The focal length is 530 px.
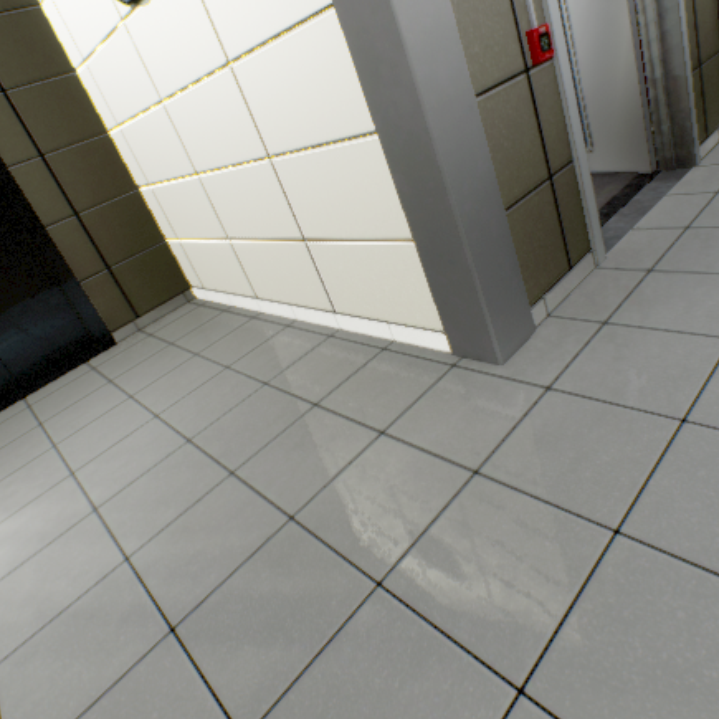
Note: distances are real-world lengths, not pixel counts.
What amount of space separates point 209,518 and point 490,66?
2.18 m

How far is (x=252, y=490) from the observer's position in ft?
7.56

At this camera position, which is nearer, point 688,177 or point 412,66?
point 412,66

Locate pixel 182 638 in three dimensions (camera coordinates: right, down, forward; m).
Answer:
(-0.55, 0.86, 1.81)

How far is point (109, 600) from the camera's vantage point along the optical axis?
2.07 meters

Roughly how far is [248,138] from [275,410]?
1.50 meters

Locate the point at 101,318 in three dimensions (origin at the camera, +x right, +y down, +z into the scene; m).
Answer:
(-2.19, -0.38, 4.56)

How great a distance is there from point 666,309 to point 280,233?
2.14 metres

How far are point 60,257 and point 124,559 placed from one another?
9.82 ft

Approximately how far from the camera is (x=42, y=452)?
337 cm

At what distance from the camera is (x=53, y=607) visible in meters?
2.16

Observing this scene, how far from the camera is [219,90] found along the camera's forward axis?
277 cm

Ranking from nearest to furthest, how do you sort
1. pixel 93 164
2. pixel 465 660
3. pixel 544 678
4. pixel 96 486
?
pixel 544 678 → pixel 465 660 → pixel 96 486 → pixel 93 164

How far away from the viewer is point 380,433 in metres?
2.30

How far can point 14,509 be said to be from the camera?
2.89 m

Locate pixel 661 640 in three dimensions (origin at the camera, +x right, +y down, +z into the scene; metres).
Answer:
(0.70, 0.64, 1.28)

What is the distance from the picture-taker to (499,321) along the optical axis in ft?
7.59

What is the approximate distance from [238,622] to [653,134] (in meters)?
3.85

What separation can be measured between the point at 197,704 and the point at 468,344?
1636 mm

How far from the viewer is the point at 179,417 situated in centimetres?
310

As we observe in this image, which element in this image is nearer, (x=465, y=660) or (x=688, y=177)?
(x=465, y=660)

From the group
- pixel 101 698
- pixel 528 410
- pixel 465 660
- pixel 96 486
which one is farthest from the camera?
pixel 96 486

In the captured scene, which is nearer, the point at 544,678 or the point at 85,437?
the point at 544,678
